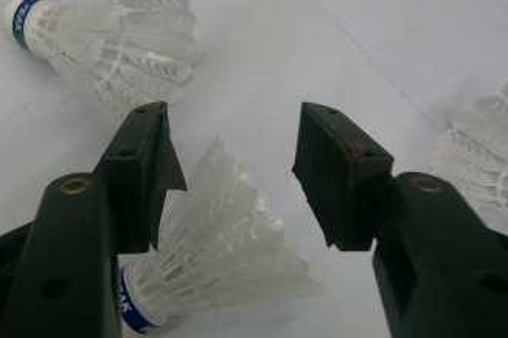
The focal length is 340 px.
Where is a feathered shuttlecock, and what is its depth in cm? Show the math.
Pixel: (488, 155)
Endpoints: (487, 98), (487, 214)
Span in the image = 214 - 98 = 116 px
Physical span ≈ 5.4 cm
Distance = focal length · physical span / span in the image = 340 · 5.4 / 116 = 15.8 cm
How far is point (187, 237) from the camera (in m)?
0.107
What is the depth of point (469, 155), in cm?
16.4
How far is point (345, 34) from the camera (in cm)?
17.8
